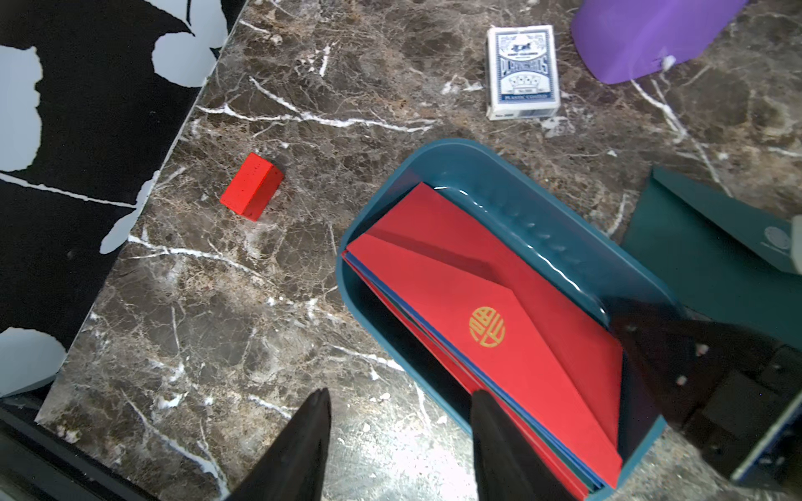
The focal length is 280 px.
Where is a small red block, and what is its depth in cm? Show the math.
Location: (252, 188)
Endpoints: (236, 213), (269, 162)
Size in pixels = sqrt((269 - 236)**2 + (213 - 162)**2) = 61 px
Real size ~ 5.8 cm
Depth = focal length * real size / size in pixels = 280 * 5.8 / 61 = 26.6 cm
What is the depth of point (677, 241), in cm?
26.4
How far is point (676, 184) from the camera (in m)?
0.27
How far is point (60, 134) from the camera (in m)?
0.28
